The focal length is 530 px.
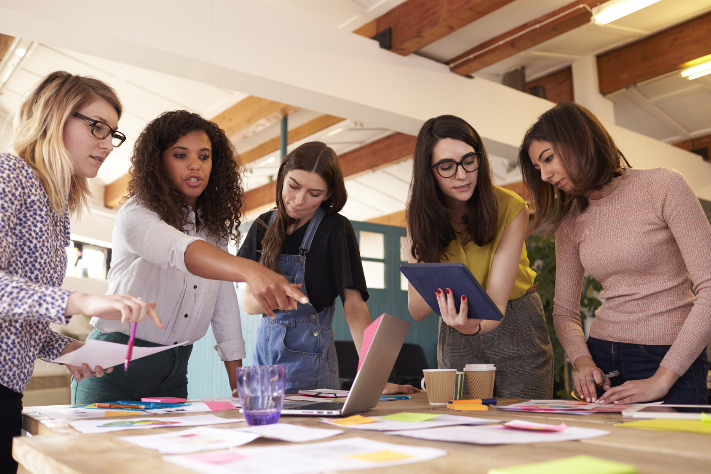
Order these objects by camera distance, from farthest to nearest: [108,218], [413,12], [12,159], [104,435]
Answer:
[108,218]
[413,12]
[12,159]
[104,435]

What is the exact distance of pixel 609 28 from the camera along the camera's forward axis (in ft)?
15.8

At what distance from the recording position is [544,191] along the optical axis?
1.75 meters

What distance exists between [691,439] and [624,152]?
570 centimetres

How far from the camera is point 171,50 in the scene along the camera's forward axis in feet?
9.96

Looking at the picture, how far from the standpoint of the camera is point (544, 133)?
163 cm

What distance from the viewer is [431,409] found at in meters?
1.13

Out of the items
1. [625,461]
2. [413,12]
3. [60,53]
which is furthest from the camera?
[60,53]

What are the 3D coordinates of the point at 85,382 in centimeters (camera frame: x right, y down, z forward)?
(-74, 40, 143)

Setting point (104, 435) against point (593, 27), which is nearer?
point (104, 435)

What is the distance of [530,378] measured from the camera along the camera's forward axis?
1.60m

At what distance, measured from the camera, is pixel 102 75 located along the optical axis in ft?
16.2

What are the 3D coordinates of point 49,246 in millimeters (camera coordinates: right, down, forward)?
(-673, 20, 1157)

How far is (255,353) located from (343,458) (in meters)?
1.33

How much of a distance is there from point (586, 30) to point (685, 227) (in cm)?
416

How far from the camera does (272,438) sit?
748mm

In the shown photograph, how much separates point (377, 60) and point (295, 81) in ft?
2.67

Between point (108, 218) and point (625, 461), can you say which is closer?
point (625, 461)

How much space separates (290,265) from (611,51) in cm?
499

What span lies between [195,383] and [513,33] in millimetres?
4067

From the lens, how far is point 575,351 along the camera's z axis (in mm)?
1566

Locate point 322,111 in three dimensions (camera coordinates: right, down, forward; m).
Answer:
(-0.25, -0.94, 3.94)

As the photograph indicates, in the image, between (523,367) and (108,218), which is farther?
(108,218)
